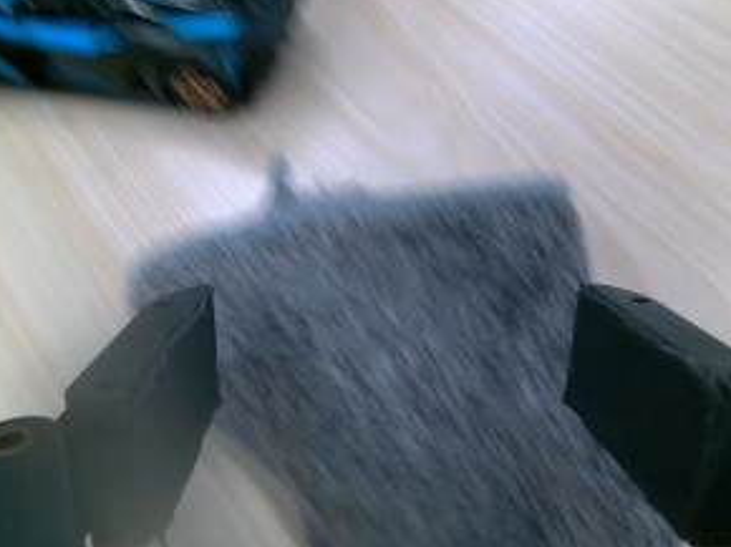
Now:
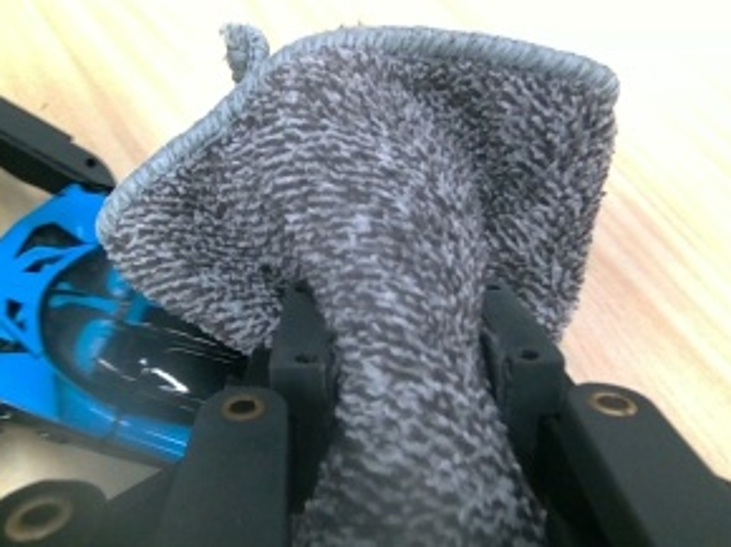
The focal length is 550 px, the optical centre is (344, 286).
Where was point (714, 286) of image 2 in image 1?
out of view
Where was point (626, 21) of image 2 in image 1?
out of view
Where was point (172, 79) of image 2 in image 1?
out of view
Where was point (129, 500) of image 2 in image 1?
on the gripper
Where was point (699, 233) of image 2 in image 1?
out of view
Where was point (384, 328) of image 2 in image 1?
out of view
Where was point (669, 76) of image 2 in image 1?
out of view
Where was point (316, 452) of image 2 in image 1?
out of view
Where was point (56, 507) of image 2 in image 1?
on the gripper
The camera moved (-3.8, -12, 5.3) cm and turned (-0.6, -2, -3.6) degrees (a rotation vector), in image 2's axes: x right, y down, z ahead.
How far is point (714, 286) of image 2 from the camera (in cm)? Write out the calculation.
In image 1: out of view, so can't triangulate
Depth ≈ 15.8 cm
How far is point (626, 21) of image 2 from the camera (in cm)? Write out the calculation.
In image 1: out of view, so can't triangulate
Depth ≈ 20.2 cm
